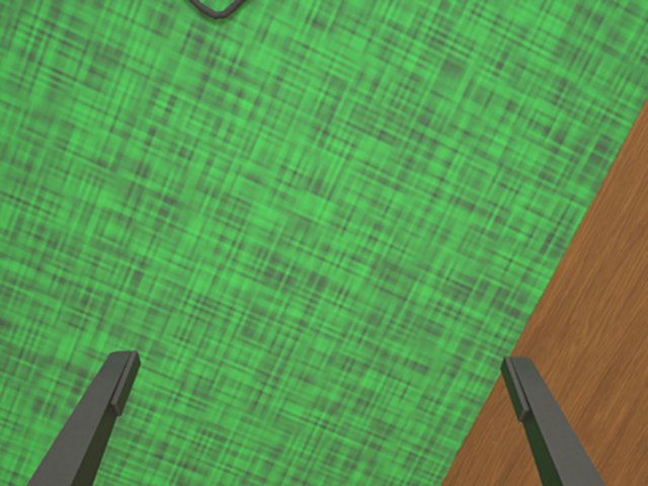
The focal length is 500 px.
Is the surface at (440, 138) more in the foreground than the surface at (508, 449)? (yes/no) Yes.
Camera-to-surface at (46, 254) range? It's about 31.9 centimeters away.
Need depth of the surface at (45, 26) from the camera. The camera is 29.7 centimeters from the surface at (45, 26).
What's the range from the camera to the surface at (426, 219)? Maybe 32.3 centimeters.
